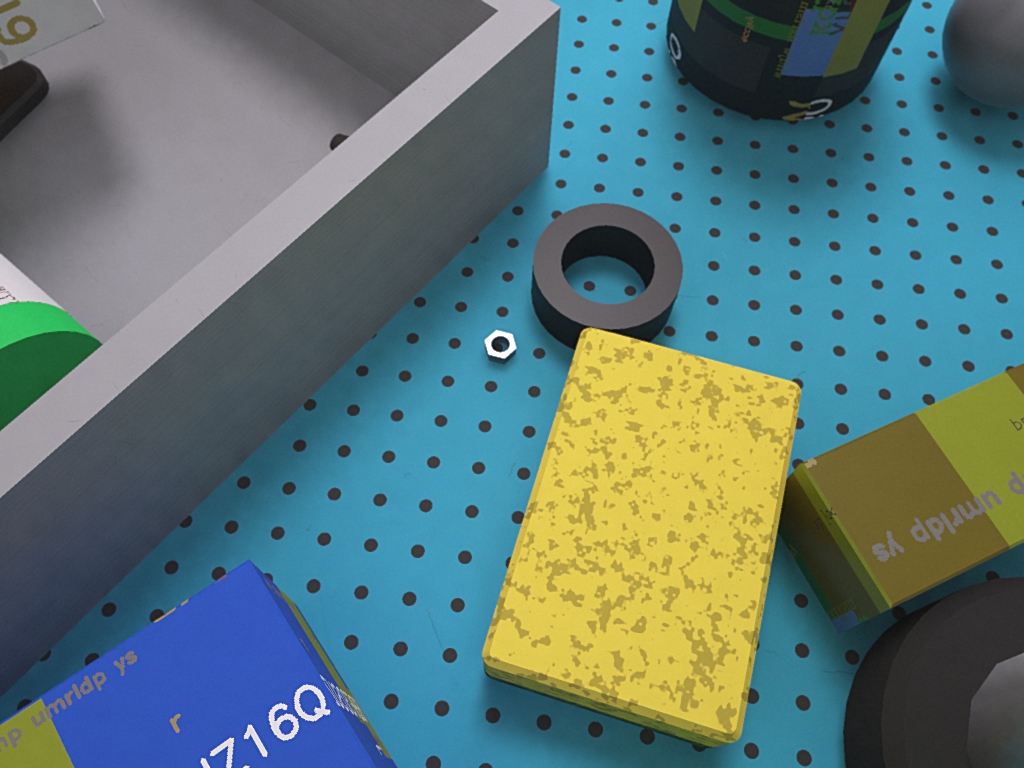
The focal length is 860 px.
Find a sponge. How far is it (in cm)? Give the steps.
Pixel: (648, 540)
Opposite edges: (530, 497), (769, 571)
Size in pixels = √((769 − 530)² + (571 − 497)²) = 250 px
Physical size ≈ 6.9 cm
Depth = focal length × physical size ÷ size in pixels = 860 × 6.9 ÷ 250 = 23.7 cm
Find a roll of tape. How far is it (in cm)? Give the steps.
Pixel: (612, 241)
Opposite edges: (532, 281), (682, 267)
Size in pixels = √((682 − 532)² + (281 − 267)²) = 151 px
Physical size ≈ 5.2 cm
Depth = focal length × physical size ÷ size in pixels = 860 × 5.2 ÷ 151 = 29.6 cm
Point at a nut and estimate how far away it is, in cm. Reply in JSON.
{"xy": [500, 339], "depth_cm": 30.0}
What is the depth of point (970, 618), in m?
0.228
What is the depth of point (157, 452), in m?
0.238
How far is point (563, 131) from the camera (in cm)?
34.4
